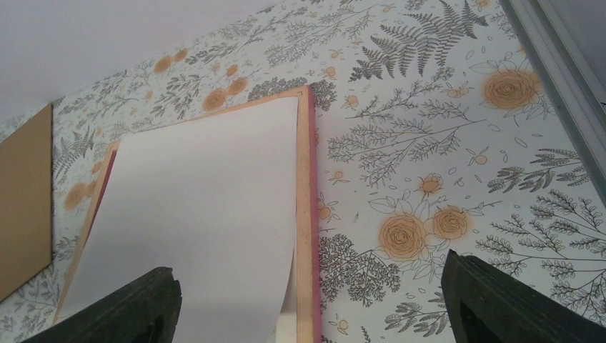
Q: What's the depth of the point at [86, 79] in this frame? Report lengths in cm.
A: It's about 61.9 cm away.
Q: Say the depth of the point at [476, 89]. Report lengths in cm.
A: Depth: 29.8 cm.
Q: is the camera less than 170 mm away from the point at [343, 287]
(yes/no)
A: no
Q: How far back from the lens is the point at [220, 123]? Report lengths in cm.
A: Approximately 40.5 cm.
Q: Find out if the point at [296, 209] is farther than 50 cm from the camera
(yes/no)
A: no
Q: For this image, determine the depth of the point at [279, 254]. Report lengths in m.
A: 0.309 m from the camera.
